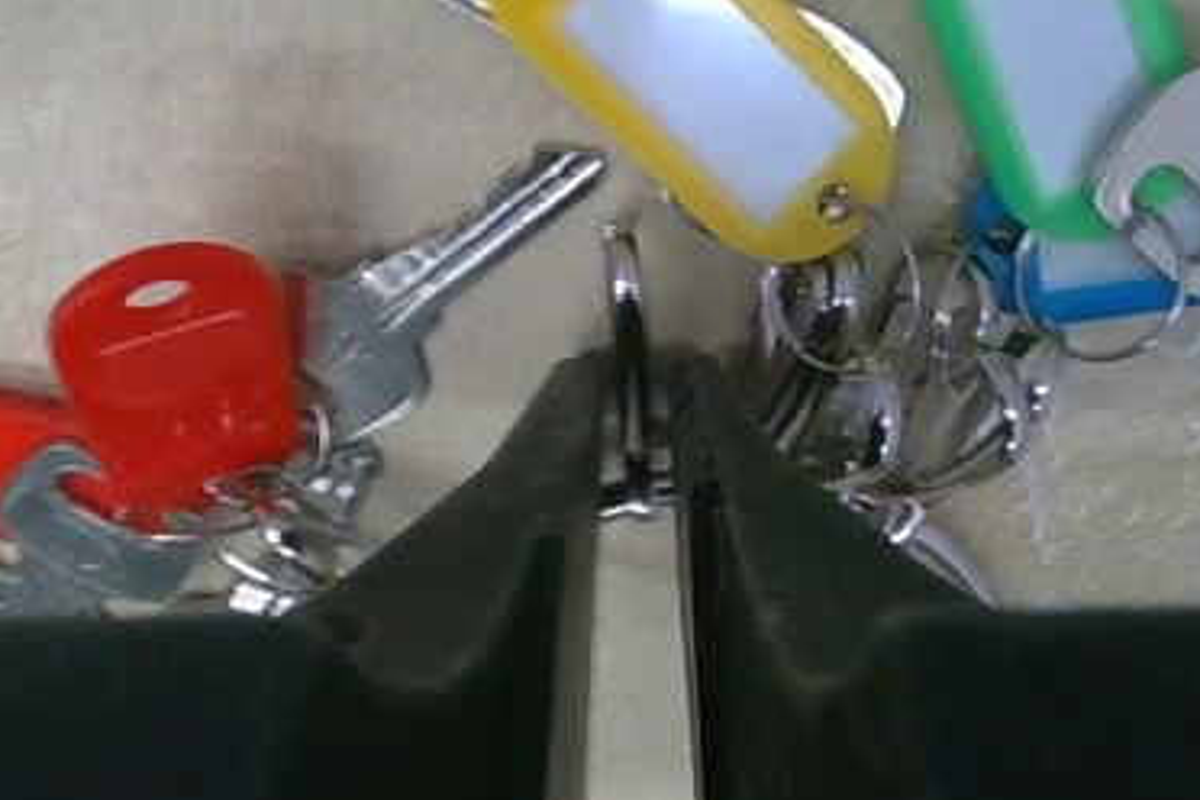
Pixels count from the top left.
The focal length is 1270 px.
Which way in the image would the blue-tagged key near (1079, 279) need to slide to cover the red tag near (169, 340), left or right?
left
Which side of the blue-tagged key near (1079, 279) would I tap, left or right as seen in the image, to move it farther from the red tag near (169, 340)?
left
